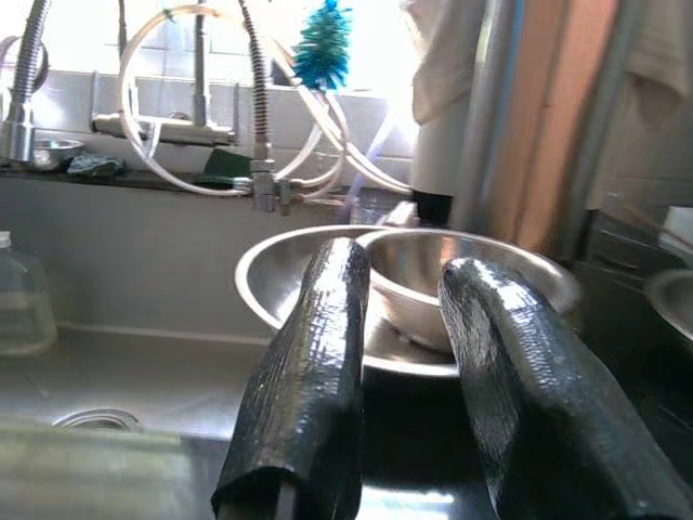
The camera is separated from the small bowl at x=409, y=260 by 288 millimeters.
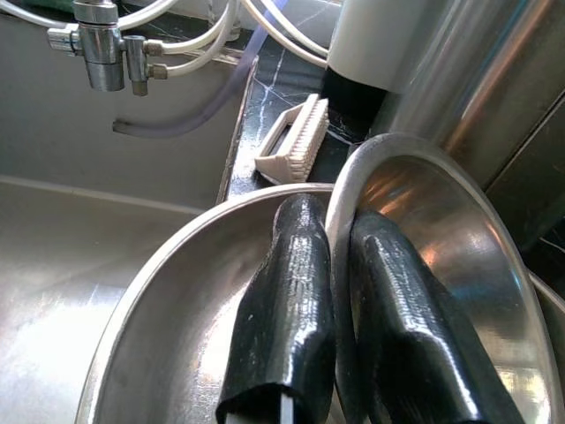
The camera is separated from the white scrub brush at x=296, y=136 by 219 millimeters.
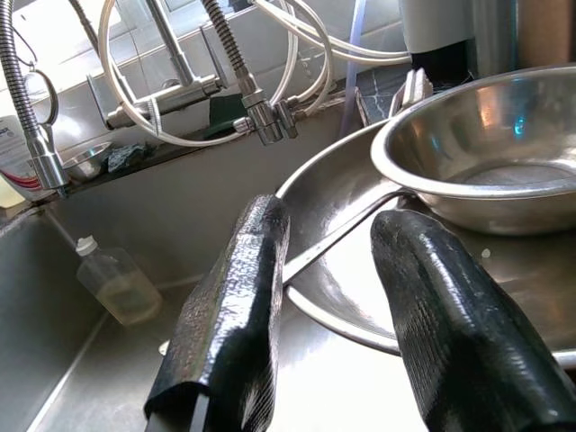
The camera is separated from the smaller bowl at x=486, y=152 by 200 millimeters.
